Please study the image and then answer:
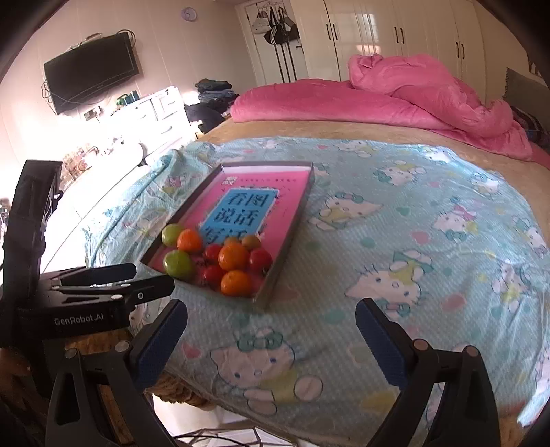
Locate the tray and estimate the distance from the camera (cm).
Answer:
[298, 213], 31.9 cm

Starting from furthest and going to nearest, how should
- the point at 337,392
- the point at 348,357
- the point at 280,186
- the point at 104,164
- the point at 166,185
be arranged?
1. the point at 104,164
2. the point at 166,185
3. the point at 280,186
4. the point at 348,357
5. the point at 337,392

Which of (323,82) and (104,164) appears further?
(323,82)

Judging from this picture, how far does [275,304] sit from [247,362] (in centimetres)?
8.0

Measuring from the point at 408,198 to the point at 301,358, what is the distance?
1.060ft

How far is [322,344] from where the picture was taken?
0.668 feet

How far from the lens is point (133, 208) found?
0.509 m

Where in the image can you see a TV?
(91, 76)

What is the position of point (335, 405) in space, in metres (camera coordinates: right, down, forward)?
(0.061, 0.161, 0.153)

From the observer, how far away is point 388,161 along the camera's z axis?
1.368 feet

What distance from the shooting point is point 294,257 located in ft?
0.956

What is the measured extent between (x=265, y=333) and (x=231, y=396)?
0.092 m

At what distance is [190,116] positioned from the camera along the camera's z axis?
4.810ft

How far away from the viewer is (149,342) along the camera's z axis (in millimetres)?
68

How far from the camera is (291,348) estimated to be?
207 mm

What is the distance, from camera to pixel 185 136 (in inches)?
56.14

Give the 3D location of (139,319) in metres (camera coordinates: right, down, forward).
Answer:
(-0.213, 0.126, 0.273)

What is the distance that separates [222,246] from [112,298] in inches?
8.30

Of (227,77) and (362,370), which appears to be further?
(227,77)
